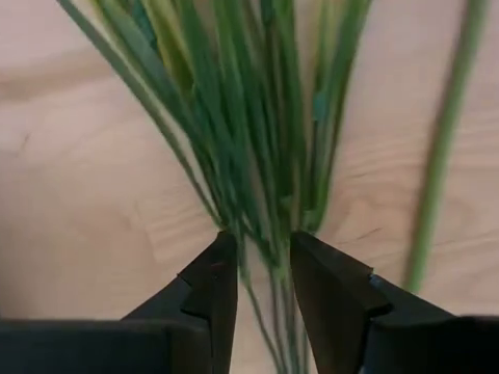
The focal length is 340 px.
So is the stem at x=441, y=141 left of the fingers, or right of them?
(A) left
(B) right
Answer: B
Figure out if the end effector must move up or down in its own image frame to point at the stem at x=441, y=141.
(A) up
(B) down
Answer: A
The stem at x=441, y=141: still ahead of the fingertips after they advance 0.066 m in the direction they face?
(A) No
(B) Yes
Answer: A
